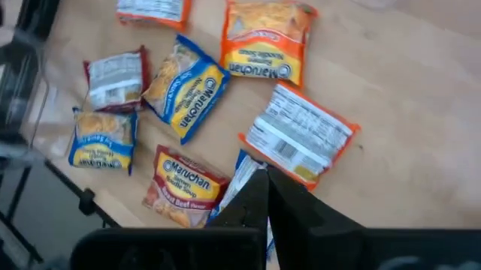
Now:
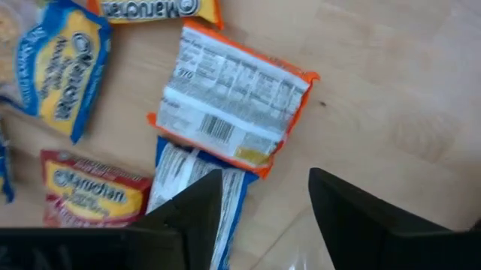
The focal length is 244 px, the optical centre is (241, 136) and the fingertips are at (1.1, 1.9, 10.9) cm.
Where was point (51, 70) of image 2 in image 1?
[187, 95]
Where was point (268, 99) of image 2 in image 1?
[324, 136]
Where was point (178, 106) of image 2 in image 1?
[263, 131]
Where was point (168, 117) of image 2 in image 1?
[254, 137]
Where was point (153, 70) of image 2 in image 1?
[249, 106]
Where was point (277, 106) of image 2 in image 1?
[329, 142]
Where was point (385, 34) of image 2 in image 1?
[409, 107]
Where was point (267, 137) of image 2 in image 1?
[318, 162]
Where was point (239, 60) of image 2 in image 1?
[309, 109]
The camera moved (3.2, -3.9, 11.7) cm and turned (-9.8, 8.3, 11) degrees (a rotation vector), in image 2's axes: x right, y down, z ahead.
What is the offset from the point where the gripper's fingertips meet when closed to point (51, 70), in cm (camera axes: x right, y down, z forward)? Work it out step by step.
In image 1: (187, 95)
Lens distortion: small
Corrected for the turn = (187, 95) rotated by (9.8, -8.3, -11) degrees = (134, 63)
Disparity in x = 134 − 51 = 83 px
Pixels from centre = 134 − 241 = -107 px
Depth = (focal length × move right − pixels from centre × move ahead) / disparity = (244 × 3.2 − (-107) × 11.7) / 83 = (780.8 − (-1251.9)) / 83 = 2032.7 / 83 = 24.5 cm
Right of the camera ≈ -19.4 cm
Down from the camera ≈ -6.8 cm
Offset = (right, down, depth) − fingertips = (-19.4, -6.8, 24.5) − (1.1, 1.9, 10.9) = (-20.5, -8.7, 13.6) cm
Between the fingers? no
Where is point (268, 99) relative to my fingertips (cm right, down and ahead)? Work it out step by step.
In image 1: (324, 136)
Lens distortion: small, but there's too little parallax to triangulate reliably
Depth by eye ≈ 21.2 cm
Right of the camera = (x − centre x) × depth / focal length = (268 − 241) × 21.2 / 244 = 2.3 cm
Down from the camera = (y − centre y) × depth / focal length = (99 − 136) × 21.2 / 244 = -3.2 cm
Offset = (right, down, depth) − fingertips = (2.3, -3.2, 21.2) − (1.1, 1.9, 10.9) = (1.2, -5.1, 10.3) cm
Between the fingers? no
